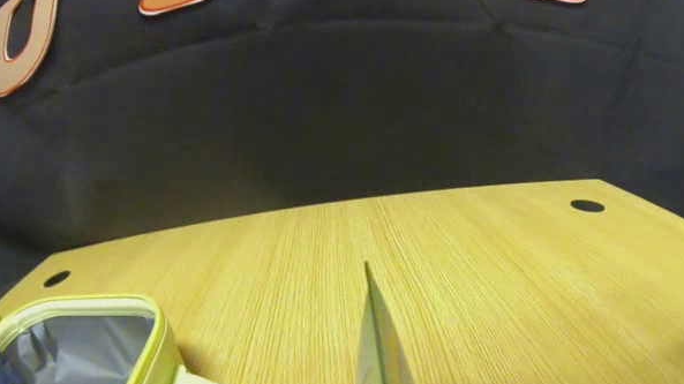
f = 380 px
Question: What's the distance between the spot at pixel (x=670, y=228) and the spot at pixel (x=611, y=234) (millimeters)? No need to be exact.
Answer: 125

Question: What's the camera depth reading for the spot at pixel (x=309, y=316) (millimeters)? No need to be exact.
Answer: 306

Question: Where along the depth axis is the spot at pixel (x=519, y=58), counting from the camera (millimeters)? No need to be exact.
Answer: 525

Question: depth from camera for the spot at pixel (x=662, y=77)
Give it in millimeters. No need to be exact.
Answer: 525

